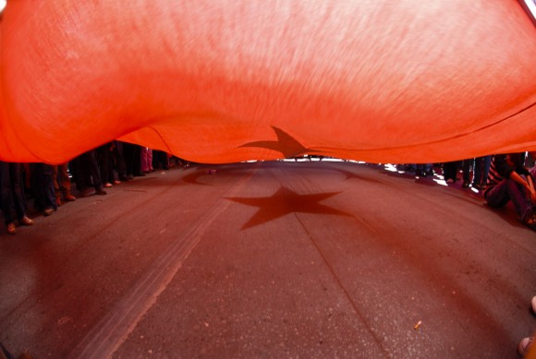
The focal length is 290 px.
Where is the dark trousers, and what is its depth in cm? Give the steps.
Pixel: (43, 185)
Edges: (39, 163), (47, 208)
Apparent span = √((47 - 39)² + (208 - 163)²) = 46 px
Actual span ≈ 75.0 cm
Distance = focal length · actual span / apparent span = 290 · 75.0 / 46 = 472.8 cm
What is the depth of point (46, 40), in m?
1.419
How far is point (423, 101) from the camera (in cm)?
144.9
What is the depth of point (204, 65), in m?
1.474
